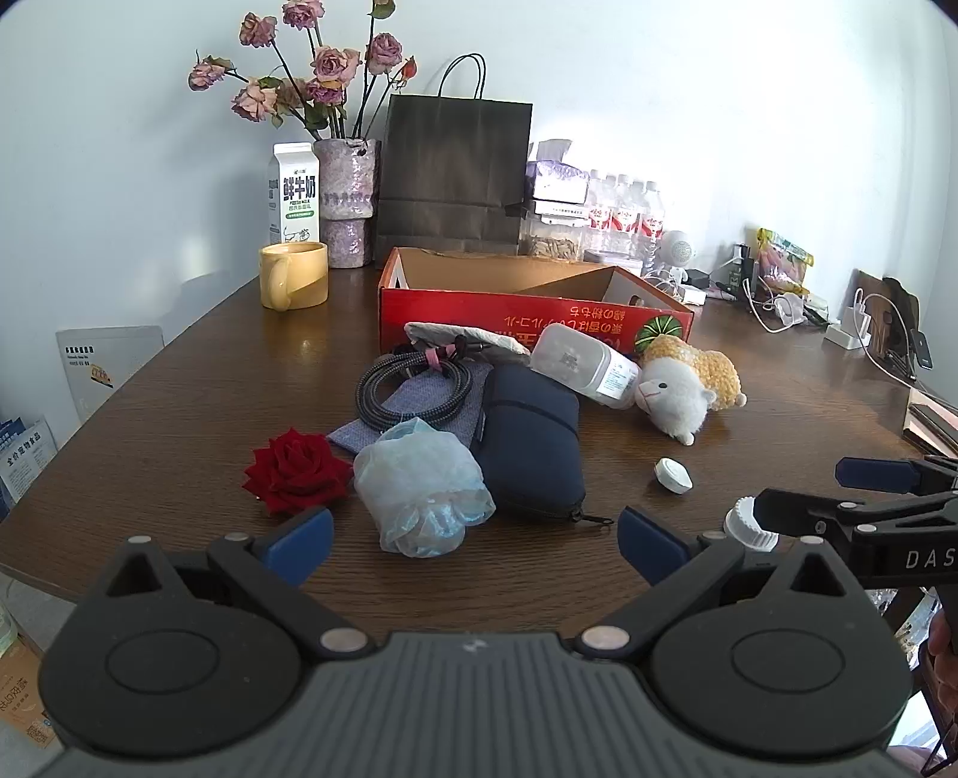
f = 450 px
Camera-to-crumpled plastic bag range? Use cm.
20.7 centimeters
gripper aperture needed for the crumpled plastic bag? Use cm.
5.9 centimeters
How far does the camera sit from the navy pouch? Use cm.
26.4 centimeters
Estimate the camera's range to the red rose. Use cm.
22.7 centimeters
